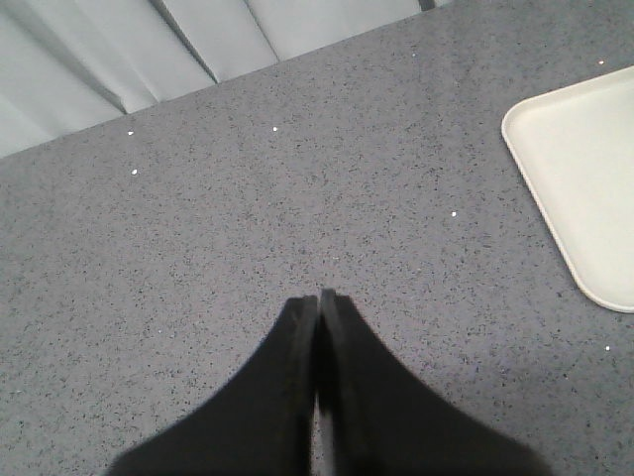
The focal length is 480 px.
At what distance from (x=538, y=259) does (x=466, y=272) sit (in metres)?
0.06

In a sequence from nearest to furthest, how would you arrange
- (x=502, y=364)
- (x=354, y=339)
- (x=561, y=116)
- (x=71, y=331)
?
(x=354, y=339) < (x=502, y=364) < (x=561, y=116) < (x=71, y=331)

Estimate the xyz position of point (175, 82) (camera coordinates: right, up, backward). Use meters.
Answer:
(-0.190, 0.178, -0.653)

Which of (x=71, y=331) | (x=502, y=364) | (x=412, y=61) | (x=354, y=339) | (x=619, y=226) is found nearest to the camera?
(x=354, y=339)

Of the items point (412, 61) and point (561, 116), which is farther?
point (412, 61)

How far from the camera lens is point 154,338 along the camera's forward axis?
1.528 feet

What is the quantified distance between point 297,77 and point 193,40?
0.13m

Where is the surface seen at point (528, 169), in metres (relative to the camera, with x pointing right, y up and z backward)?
(0.188, 0.042, -0.436)

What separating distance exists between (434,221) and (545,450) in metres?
0.20

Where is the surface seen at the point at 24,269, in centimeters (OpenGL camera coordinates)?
(-34.6, -6.3, -57.7)

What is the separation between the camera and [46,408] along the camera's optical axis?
46.1cm

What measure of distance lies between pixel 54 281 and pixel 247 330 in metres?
0.26

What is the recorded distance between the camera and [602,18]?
512 mm

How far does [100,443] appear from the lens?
1.389ft

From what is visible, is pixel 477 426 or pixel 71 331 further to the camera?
pixel 71 331

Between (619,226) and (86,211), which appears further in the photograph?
(86,211)

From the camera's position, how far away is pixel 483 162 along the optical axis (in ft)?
1.51

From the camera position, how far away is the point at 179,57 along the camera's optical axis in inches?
24.41

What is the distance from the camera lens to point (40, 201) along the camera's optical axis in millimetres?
638

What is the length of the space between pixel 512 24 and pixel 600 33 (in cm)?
9.0

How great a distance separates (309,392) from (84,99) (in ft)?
2.21

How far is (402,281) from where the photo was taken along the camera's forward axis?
418 millimetres

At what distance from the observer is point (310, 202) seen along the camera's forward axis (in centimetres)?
49.7
